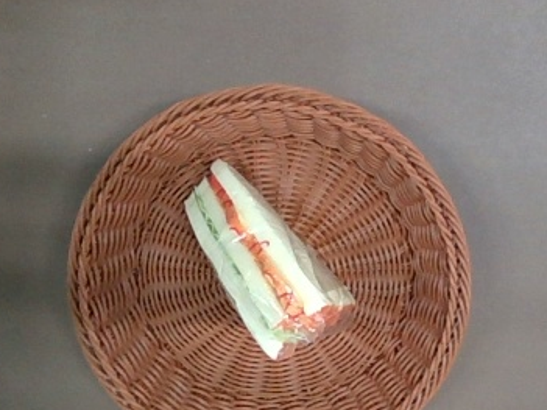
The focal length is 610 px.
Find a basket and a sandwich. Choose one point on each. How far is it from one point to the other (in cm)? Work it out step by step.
Basket: at (145, 359), depth ≈ 47.4 cm
Sandwich: at (264, 264), depth ≈ 38.2 cm
Difference across the image ≈ 13.1 cm
Depth difference = 47.4 − 38.2 = 9.2 cm
Distance = √(difference across the image² + depth difference²) = √(13.1² + 9.2²) = 16.0 cm
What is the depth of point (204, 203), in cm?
42.4
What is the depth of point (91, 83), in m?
0.460
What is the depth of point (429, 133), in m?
0.475
